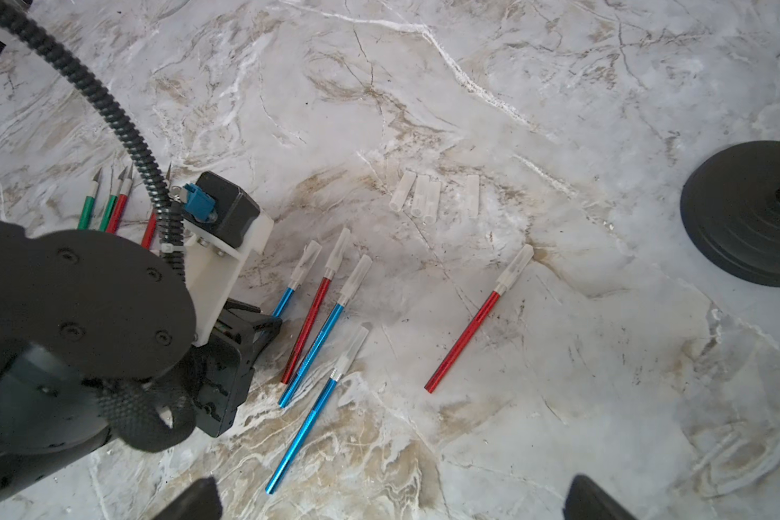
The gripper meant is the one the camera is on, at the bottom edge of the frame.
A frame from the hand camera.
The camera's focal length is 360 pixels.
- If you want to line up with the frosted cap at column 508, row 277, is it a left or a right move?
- right
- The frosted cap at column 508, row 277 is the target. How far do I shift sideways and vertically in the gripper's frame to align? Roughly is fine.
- 9 centimetres to the right; 3 centimetres down
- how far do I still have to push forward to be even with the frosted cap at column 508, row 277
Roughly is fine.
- 21 centimetres
